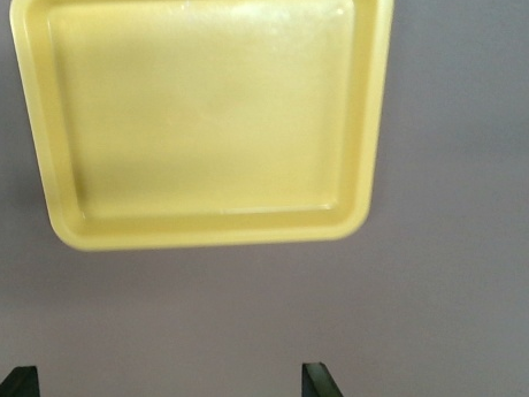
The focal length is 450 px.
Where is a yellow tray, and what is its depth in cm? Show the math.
Pixel: (205, 104)
Edges: (29, 114), (382, 98)
Span in the image = sqrt((382 - 29)^2 + (114 - 98)^2) = 353 px
Real span ≈ 33.5 cm
Depth = focal length * real span / span in the image = 450 * 33.5 / 353 = 42.7 cm
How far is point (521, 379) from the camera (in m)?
0.591
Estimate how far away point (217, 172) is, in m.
0.471
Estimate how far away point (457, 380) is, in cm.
59.2
